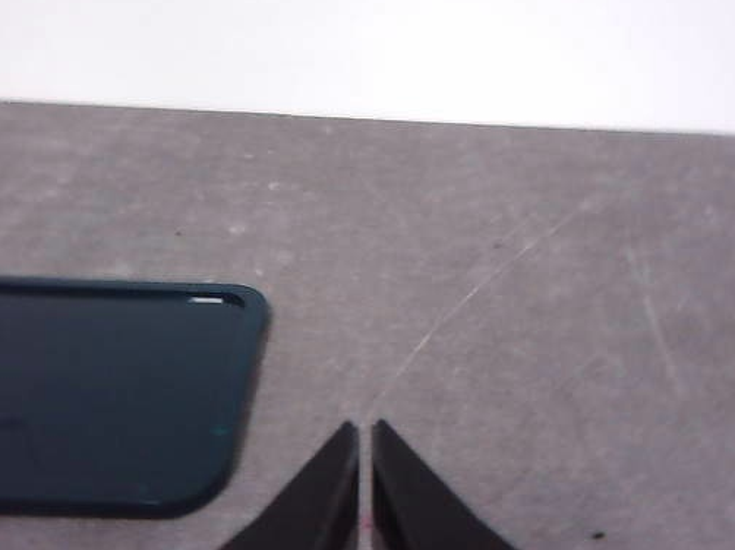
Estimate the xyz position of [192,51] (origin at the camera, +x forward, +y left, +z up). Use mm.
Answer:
(703, 185, 237)

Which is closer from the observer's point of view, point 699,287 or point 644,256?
point 699,287

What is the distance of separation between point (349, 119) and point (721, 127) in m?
0.416

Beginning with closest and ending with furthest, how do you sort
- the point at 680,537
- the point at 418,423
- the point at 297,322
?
the point at 680,537
the point at 418,423
the point at 297,322

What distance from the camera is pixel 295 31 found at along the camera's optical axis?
2.273 ft

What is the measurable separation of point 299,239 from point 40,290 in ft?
0.565

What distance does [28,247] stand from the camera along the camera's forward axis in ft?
1.437

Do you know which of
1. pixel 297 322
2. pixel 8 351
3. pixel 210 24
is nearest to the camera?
pixel 8 351

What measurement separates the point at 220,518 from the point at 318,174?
373 mm

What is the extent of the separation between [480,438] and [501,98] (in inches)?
20.03

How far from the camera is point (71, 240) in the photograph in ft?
1.485

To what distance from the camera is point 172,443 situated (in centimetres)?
29.1

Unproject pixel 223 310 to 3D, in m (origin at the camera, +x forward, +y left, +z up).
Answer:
(0.381, 0.083, -0.021)

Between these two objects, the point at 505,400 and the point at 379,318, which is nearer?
the point at 505,400

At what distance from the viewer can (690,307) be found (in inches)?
16.60

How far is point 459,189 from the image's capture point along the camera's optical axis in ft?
1.887

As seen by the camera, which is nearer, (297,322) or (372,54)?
(297,322)

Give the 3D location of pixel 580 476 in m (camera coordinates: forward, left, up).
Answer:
(0.293, -0.094, -0.089)

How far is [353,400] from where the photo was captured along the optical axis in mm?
328

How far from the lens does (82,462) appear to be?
27.8cm

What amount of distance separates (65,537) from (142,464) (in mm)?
41

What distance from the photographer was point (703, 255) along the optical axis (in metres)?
0.488

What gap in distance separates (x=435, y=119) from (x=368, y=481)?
0.540 metres
